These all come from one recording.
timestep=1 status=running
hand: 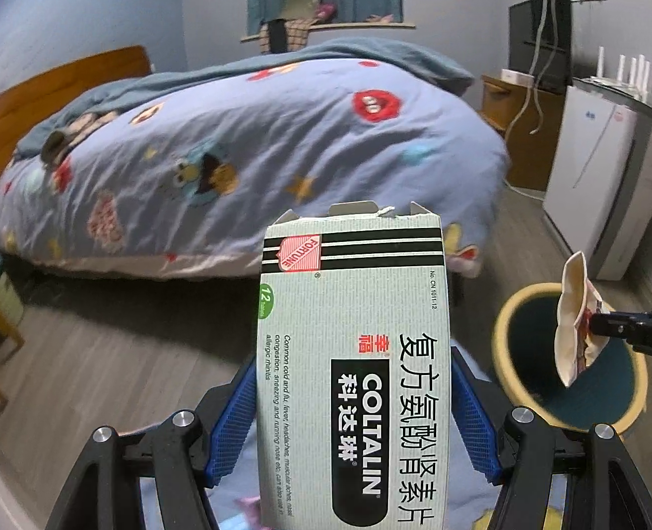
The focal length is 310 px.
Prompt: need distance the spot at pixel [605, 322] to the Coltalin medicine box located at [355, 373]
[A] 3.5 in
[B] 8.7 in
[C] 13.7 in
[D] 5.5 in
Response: [B] 8.7 in

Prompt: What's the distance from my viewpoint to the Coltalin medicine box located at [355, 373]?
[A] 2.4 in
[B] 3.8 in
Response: [B] 3.8 in

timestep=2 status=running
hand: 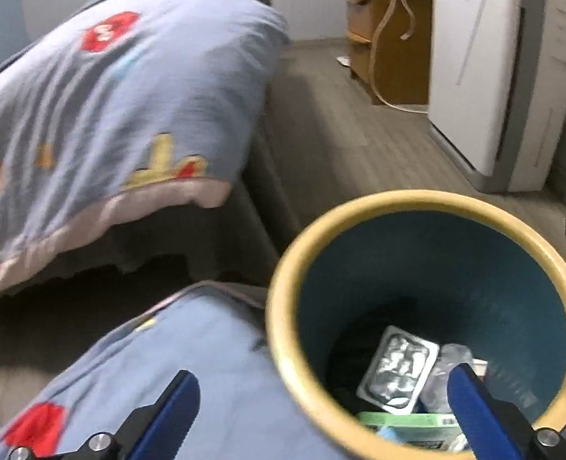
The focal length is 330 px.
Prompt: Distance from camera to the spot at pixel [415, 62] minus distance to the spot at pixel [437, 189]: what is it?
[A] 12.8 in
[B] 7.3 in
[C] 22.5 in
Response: [A] 12.8 in

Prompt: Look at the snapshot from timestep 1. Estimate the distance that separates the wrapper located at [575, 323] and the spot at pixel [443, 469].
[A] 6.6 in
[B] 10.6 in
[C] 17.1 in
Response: [A] 6.6 in

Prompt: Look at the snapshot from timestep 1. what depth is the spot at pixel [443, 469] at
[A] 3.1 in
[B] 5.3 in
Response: [A] 3.1 in

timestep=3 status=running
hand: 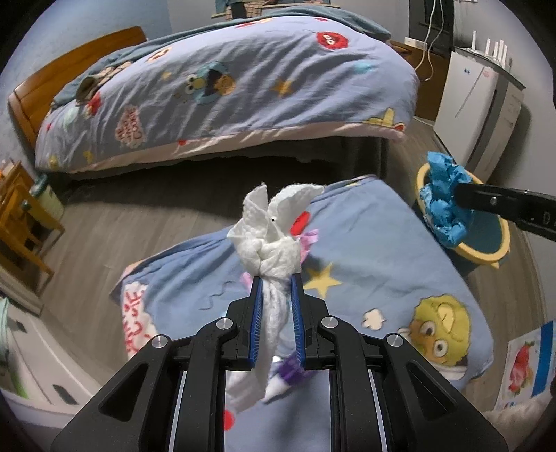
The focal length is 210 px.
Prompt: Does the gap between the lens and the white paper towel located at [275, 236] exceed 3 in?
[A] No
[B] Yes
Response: [B] Yes

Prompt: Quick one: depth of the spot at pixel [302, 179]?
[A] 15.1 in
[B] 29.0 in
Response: [B] 29.0 in

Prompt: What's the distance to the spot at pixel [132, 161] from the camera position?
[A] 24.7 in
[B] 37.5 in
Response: [A] 24.7 in

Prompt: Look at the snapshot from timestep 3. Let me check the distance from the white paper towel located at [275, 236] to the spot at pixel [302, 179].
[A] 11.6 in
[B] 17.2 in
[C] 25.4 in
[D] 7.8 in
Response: [C] 25.4 in

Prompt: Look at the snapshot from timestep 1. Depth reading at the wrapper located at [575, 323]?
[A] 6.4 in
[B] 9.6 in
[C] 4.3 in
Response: [A] 6.4 in

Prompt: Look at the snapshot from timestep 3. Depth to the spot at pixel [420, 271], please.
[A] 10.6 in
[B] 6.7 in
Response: [A] 10.6 in

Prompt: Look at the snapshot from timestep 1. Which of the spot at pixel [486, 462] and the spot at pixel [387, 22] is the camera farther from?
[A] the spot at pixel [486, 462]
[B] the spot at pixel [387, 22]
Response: [B] the spot at pixel [387, 22]

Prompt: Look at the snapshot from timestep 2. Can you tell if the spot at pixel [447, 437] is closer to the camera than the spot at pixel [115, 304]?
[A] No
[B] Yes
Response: [B] Yes

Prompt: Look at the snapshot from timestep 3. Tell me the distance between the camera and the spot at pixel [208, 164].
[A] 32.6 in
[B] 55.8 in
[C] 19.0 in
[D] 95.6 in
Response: [A] 32.6 in

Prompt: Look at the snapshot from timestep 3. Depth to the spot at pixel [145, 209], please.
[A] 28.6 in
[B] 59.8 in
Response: [A] 28.6 in

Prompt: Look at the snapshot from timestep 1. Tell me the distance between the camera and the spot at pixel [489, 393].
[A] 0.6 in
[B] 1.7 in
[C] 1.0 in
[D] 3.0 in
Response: [D] 3.0 in

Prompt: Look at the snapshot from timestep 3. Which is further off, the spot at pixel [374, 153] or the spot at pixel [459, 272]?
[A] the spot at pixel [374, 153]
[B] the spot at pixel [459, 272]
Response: [A] the spot at pixel [374, 153]

